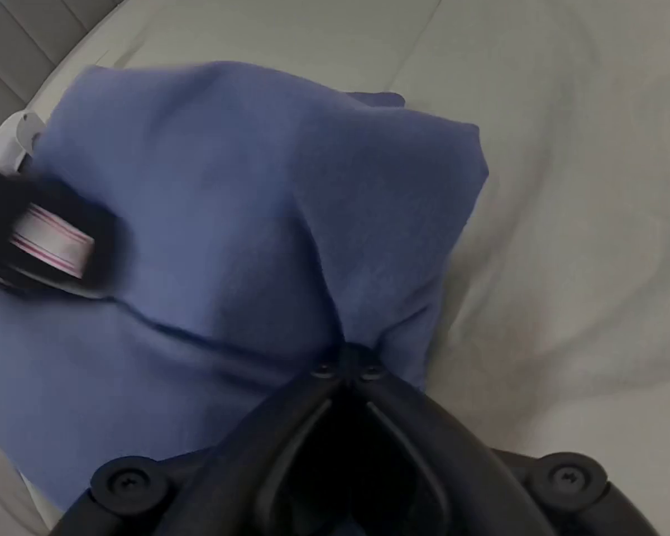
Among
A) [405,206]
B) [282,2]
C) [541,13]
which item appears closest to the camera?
[405,206]

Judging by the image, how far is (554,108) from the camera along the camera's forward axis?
0.340 ft

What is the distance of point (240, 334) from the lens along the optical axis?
111 mm

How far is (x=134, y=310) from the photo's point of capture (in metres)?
0.125

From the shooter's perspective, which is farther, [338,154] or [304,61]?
[304,61]

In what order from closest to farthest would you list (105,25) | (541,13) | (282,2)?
(541,13) → (282,2) → (105,25)

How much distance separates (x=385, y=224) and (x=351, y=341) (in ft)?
0.132

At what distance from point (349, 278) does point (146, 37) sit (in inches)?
16.26

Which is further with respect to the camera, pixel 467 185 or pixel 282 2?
pixel 282 2

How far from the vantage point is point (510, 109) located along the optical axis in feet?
0.360

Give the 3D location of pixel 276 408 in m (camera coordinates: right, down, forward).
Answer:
(-0.015, 0.036, 0.076)

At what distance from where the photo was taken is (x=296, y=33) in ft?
0.561

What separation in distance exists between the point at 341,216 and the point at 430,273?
0.113ft

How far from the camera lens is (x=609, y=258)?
8.2cm

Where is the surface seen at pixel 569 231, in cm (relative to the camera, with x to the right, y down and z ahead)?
(8.1, -0.9, 9.0)

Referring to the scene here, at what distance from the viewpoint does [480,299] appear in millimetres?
94

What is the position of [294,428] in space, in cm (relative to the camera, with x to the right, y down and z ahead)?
(-1.0, 3.8, 7.0)

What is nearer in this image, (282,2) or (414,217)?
(414,217)

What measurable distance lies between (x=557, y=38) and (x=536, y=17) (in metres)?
0.025

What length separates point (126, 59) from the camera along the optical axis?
268 millimetres

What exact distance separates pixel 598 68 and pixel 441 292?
0.145 m

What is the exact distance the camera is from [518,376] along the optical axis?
0.274 ft

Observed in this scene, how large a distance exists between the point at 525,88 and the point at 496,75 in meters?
0.016
